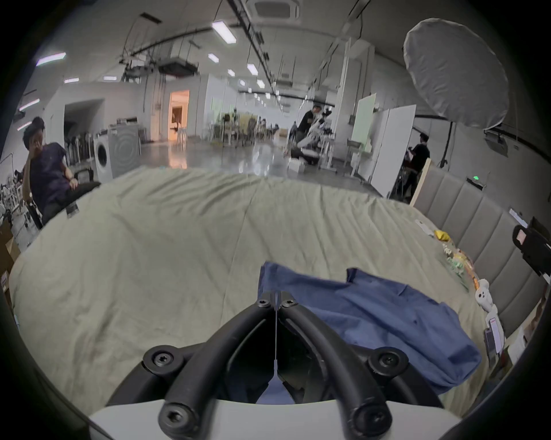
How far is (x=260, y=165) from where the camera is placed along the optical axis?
10.657ft

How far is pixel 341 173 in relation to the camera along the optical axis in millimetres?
3735

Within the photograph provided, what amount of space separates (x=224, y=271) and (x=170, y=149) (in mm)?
5418

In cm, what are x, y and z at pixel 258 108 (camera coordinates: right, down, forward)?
(-72.7, -477.4, 589.0)

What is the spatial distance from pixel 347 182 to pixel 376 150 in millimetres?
1034

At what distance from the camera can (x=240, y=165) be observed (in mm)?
3083

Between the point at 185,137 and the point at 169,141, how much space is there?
2.805ft

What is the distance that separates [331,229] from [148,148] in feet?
21.19

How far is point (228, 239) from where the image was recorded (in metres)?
0.38

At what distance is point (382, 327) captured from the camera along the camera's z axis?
0.21 meters

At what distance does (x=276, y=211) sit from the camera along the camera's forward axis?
52.8cm

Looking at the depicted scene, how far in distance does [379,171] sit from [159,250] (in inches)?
139.10

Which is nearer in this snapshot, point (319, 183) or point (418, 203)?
point (418, 203)

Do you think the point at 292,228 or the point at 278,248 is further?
the point at 292,228

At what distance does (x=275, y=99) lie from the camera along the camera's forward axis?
5759 mm

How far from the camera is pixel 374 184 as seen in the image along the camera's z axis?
9.562 ft

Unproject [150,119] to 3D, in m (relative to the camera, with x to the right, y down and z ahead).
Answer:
(-5.006, -4.070, 4.427)

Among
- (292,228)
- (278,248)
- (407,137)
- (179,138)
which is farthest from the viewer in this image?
(179,138)

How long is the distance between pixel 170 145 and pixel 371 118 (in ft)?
20.34

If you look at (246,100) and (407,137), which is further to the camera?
(246,100)

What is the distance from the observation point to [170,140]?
5460 millimetres

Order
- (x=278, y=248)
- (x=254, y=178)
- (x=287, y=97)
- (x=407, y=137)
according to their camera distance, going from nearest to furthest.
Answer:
(x=278, y=248), (x=254, y=178), (x=407, y=137), (x=287, y=97)

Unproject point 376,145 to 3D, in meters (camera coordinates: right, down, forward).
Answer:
(2.205, -1.638, 2.898)
